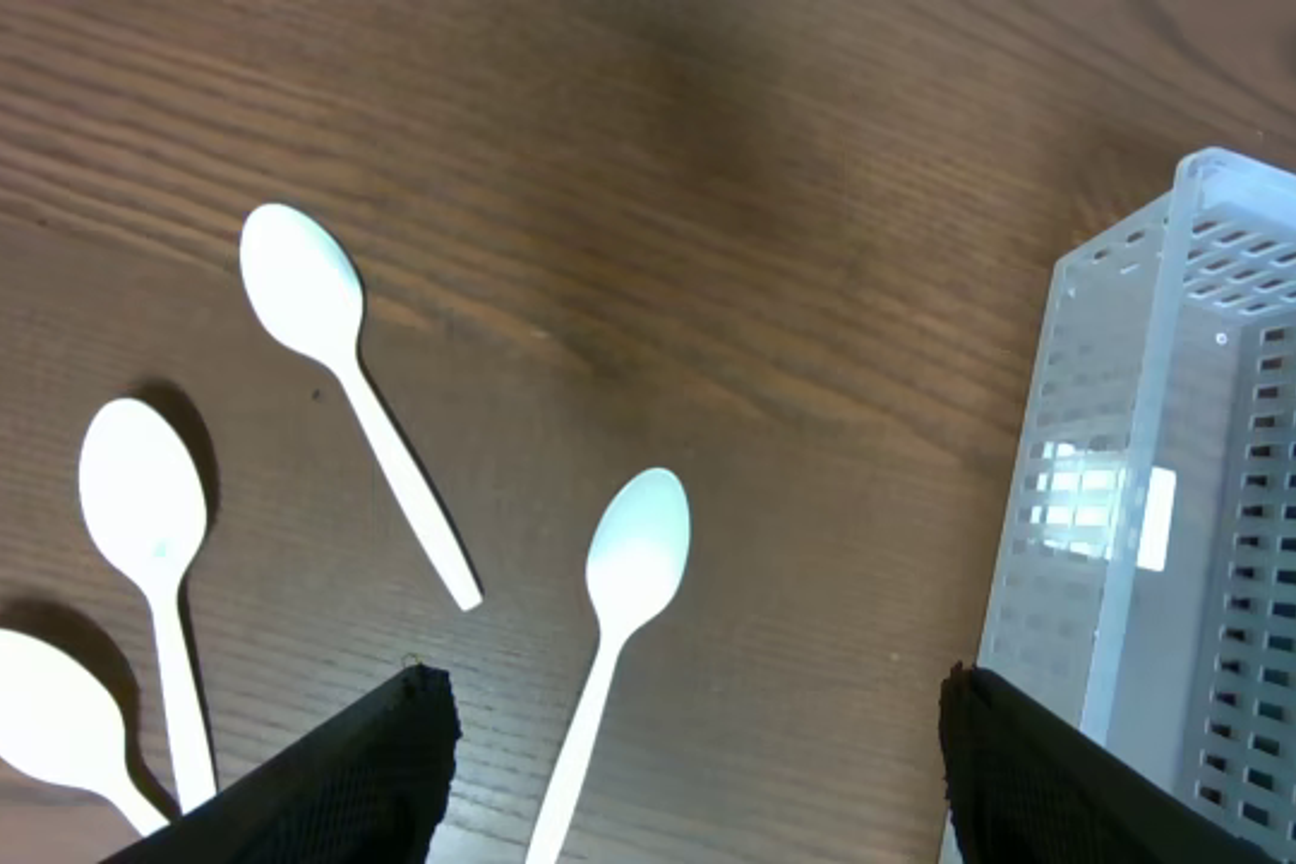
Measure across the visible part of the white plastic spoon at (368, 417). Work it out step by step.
Actual span ≈ 16.9 cm
Endpoints: (262, 205), (464, 609)
Span in pixels = √((464 − 262)² + (609 − 205)²) = 452 px
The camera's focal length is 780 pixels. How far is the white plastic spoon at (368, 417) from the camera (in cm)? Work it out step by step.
Distance from the camera = focal length × actual span / span in pixels = 780 × 16.9 / 452 = 29.2 cm
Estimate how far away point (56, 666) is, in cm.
25.8
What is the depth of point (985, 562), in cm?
33.3
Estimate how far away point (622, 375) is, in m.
0.311
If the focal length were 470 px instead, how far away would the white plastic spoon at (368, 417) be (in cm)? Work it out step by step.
Distance from the camera = focal length × actual span / span in pixels = 470 × 16.9 / 452 = 17.6 cm
